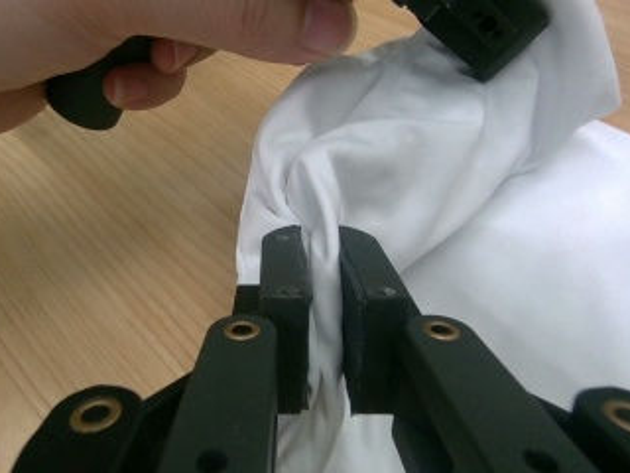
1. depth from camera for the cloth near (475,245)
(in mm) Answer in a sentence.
Relative to the camera, the cloth near (475,245) sits at a depth of 155 millimeters.
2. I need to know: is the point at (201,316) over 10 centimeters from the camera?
yes
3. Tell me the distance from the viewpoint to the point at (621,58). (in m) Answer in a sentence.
Measured from the camera, the point at (621,58) is 0.221 meters away.
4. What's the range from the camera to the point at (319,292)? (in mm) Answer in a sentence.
The camera sees the point at (319,292) at a depth of 89 millimeters.
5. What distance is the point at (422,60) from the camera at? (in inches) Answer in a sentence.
The point at (422,60) lies at roughly 5.7 inches from the camera.
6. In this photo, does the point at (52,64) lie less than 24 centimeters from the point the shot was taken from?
yes
